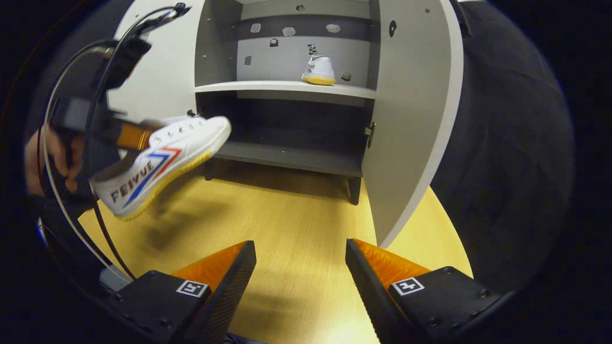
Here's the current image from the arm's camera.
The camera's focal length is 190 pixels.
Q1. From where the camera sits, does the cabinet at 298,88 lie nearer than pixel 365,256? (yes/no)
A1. no

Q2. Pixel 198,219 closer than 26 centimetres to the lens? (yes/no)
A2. no

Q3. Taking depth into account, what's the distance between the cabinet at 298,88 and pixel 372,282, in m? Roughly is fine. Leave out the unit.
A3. 0.39

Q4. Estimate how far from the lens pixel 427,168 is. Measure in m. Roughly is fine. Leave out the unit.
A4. 0.15

